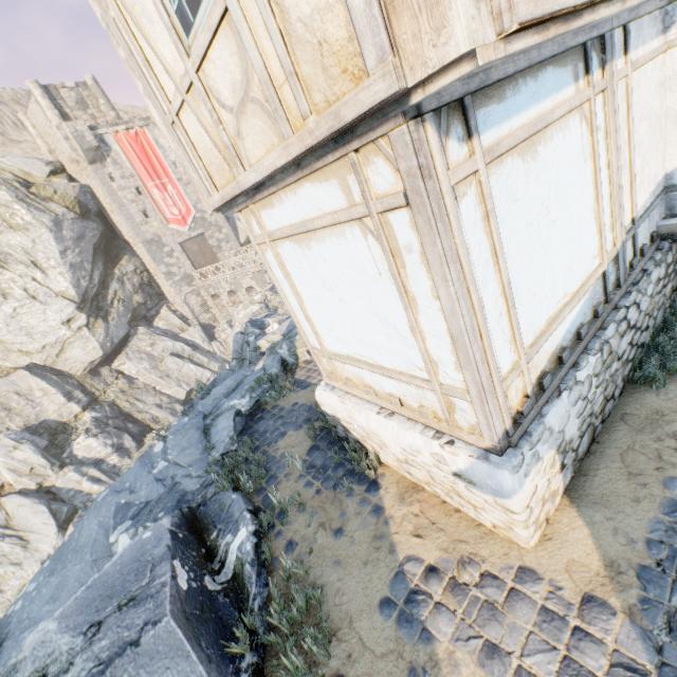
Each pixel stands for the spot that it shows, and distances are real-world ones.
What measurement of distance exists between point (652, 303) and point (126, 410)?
3021 cm

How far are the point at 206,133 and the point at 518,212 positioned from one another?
10.0 feet

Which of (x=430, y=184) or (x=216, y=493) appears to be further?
(x=216, y=493)

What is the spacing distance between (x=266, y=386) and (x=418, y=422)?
5007 millimetres

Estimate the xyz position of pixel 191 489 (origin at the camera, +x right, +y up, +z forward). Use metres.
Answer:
(-2.59, -2.67, 5.99)

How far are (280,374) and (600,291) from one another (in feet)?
21.7

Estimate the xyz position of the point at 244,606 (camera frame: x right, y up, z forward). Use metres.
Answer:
(-1.08, -3.09, 3.90)

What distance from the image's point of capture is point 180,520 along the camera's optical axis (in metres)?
4.66

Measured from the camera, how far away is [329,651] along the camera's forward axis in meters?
3.28

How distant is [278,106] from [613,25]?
11.5 feet

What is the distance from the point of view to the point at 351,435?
536 centimetres

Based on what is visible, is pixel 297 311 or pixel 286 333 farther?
pixel 286 333

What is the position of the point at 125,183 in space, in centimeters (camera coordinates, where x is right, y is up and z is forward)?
(-1801, 1310, 2861)

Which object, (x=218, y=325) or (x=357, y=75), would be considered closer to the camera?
(x=357, y=75)

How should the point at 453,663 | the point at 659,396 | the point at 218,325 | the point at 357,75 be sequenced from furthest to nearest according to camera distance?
the point at 218,325
the point at 659,396
the point at 453,663
the point at 357,75

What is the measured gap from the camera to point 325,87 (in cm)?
206

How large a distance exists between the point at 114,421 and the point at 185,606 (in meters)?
26.2

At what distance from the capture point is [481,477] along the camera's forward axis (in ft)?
10.5

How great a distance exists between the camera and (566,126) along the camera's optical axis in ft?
10.2

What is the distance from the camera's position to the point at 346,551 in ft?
13.3

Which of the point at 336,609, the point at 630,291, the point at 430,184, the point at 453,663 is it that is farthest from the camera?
the point at 630,291

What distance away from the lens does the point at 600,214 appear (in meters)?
3.71

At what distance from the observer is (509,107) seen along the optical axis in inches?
101
